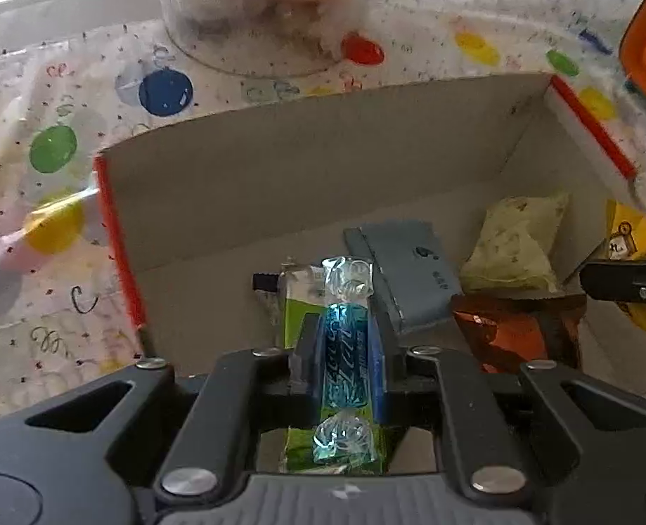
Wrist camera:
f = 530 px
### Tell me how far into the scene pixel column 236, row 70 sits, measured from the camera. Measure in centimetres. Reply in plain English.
Measured from the camera, pixel column 236, row 70 is 40.7 cm away.

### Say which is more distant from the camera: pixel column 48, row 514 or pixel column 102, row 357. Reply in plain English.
Of pixel column 48, row 514 and pixel column 102, row 357, the one farther from the camera is pixel column 102, row 357.

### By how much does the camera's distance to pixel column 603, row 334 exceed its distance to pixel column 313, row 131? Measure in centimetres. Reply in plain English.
Pixel column 603, row 334 sits deeper in the scene than pixel column 313, row 131, by 5.4 cm.

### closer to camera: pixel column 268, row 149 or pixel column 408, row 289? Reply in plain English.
Measured from the camera, the closer of pixel column 268, row 149 and pixel column 408, row 289 is pixel column 268, row 149.

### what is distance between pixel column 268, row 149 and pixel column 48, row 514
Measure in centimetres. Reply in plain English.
A straight line from pixel column 268, row 149 to pixel column 48, row 514 would be 23.1 cm long.

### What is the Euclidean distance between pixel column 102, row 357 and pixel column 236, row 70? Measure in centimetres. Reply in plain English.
distance from pixel column 102, row 357 to pixel column 236, row 70 is roughly 25.4 cm

